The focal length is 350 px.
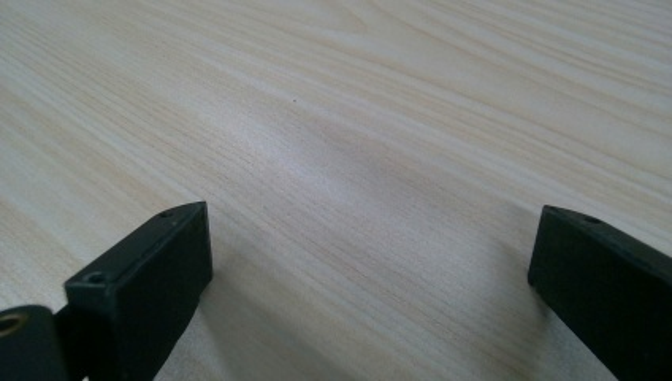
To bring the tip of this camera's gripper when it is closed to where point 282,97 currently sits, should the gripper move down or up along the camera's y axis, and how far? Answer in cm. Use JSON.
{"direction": "up", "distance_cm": 4.1}

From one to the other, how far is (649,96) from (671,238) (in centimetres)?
5.9

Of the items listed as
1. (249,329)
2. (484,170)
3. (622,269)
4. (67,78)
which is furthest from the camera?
(67,78)

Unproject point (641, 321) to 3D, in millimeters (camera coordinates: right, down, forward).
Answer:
(53, 23, 60)

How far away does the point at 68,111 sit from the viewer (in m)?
0.128

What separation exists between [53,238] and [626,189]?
182 mm

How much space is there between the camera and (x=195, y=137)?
0.399ft

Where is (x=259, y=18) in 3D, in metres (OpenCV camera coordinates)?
(-0.034, -0.076, 0.151)

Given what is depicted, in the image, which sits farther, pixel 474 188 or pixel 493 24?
pixel 493 24

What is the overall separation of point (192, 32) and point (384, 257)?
124 millimetres

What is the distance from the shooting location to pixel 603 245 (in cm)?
6.6

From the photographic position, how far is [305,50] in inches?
5.58

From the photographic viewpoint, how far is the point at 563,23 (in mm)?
149

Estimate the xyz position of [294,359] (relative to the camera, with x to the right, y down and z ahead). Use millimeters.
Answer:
(-11, 44, 89)

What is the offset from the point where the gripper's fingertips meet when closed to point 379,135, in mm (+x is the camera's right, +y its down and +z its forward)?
(7, -26, 9)

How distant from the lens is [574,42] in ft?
0.470

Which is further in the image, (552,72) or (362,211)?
(552,72)

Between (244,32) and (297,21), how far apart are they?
0.023m

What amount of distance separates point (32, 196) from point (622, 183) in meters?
0.193

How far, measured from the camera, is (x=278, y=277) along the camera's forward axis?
0.324 ft

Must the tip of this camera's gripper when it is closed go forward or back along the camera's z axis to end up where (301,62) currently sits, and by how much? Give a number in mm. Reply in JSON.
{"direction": "forward", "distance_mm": 26}

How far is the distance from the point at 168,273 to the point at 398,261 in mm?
62

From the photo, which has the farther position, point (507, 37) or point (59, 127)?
point (507, 37)

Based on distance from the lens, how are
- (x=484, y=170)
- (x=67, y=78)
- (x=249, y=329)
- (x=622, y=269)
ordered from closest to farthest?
(x=622, y=269), (x=249, y=329), (x=484, y=170), (x=67, y=78)

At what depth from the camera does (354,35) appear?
0.477ft

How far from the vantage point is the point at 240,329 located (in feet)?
0.303

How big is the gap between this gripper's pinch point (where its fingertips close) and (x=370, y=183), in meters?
0.009
